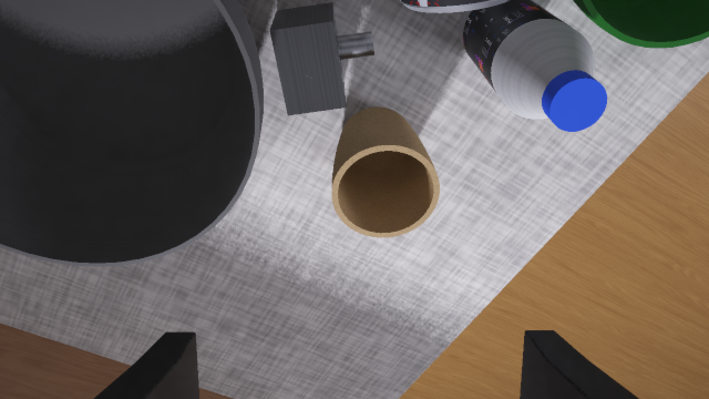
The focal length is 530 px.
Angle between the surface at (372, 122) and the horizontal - 84°
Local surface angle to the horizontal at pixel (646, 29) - 84°
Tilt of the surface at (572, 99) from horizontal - 0°
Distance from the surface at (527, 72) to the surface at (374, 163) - 192 millimeters
